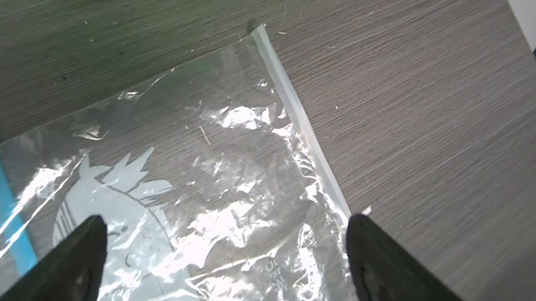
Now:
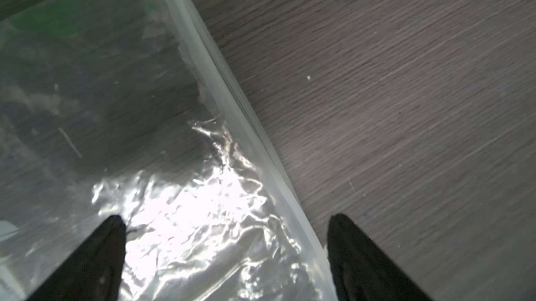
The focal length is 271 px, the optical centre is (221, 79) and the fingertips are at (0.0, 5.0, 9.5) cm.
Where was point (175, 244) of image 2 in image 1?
[261, 206]
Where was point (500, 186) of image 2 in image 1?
[464, 190]
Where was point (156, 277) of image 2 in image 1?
[249, 229]
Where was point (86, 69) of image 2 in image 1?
[218, 93]
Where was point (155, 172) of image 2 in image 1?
[250, 157]
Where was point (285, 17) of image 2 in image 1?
[322, 72]
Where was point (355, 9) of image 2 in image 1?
[360, 70]
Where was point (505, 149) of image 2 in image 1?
[462, 163]
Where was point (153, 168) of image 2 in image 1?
[249, 155]
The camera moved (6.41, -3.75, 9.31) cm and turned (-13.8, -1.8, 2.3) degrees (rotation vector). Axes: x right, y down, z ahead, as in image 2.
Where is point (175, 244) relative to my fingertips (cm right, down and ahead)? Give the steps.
Match in image 1: (261, 206)
Lens distortion: small
Corrected for the turn = (261, 206) rotated by (13.8, 1.8, -2.3) degrees = (270, 132)
Shift in y = 132 − 244 = -112 px
Pixels from centre = 132 − 79 = 53 px
Depth = (focal length × move down − pixels from centre × move ahead) / shift = (271 × (-3.75) − 53 × 9.31) / (-112) = (-1016.25 − 493.43) / (-112) = -1509.68 / (-112) = 13.5 cm
Right of the camera ≈ -2.3 cm
Down from the camera ≈ 7.7 cm
From the fingertips = (right, down, depth) − fingertips = (-2.3, 7.7, 13.5) − (0.0, 5.0, 9.5) = (-2.3, 2.7, 4.0) cm
Would closing now pinch that exact spot? no
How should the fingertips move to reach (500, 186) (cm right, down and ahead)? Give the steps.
Match in image 1: (464, 190)
Lens distortion: small
Corrected for the turn = (464, 190) rotated by (13.8, 1.8, -2.3) degrees = (467, 112)
Shift in y = 112 − 186 = -74 px
Pixels from centre = 112 − 79 = 33 px
Depth = (focal length × move down − pixels from centre × move ahead) / shift = (271 × (-3.75) − 33 × 9.31) / (-74) = (-1016.25 − 307.23) / (-74) = -1323.48 / (-74) = 17.9 cm
Right of the camera ≈ 18.5 cm
Down from the camera ≈ 6.7 cm
From the fingertips = (right, down, depth) − fingertips = (18.5, 6.7, 17.9) − (0.0, 5.0, 9.5) = (18.5, 1.7, 8.4) cm
Would closing now pinch that exact spot? no
